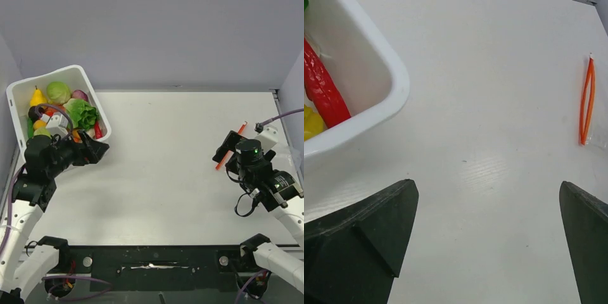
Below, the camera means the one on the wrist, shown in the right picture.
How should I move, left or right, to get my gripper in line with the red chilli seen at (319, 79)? left
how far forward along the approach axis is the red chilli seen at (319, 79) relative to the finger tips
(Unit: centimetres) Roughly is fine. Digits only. 17
